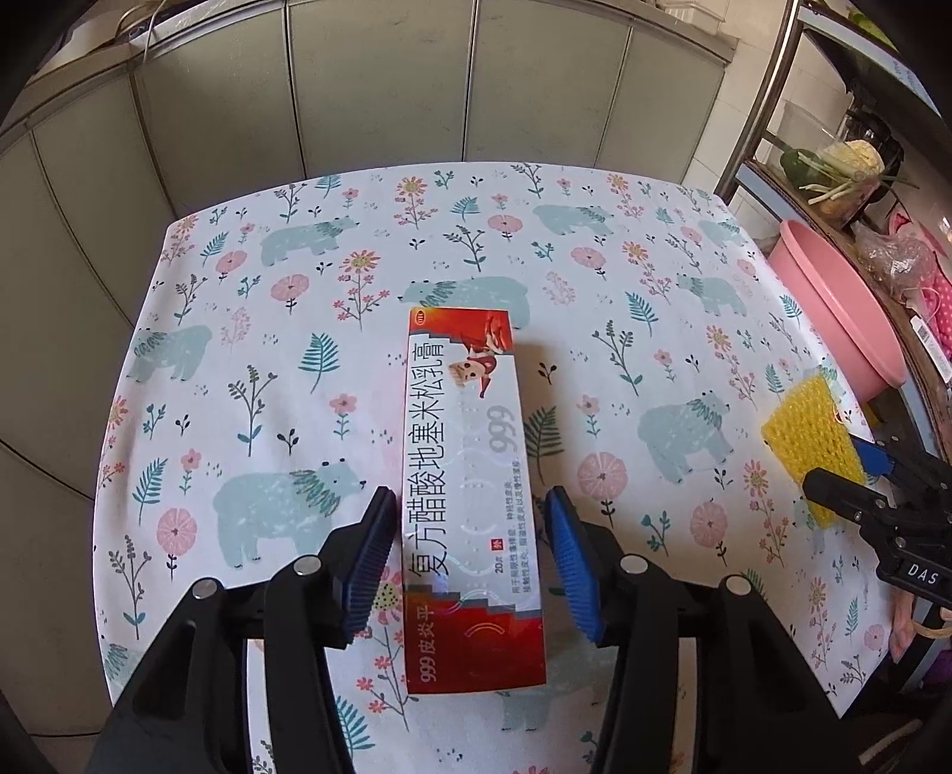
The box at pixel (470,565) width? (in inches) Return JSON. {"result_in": 1.5}
